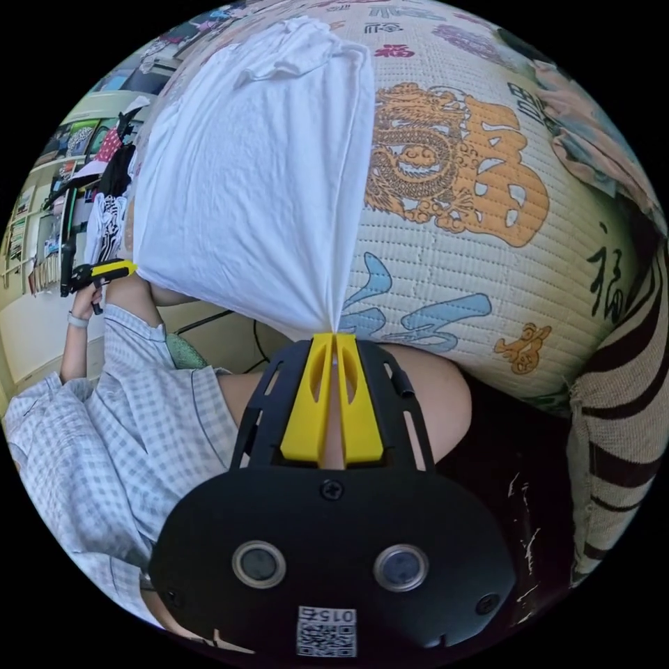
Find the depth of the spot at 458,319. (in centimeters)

14.9 centimeters

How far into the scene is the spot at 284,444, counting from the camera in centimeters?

6.1 centimeters

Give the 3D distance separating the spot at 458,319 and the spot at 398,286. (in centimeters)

6.0 centimeters

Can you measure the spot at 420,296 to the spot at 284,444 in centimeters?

15.0 centimeters

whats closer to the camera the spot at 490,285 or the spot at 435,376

the spot at 490,285

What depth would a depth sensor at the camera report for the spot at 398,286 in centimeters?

15.8 centimeters

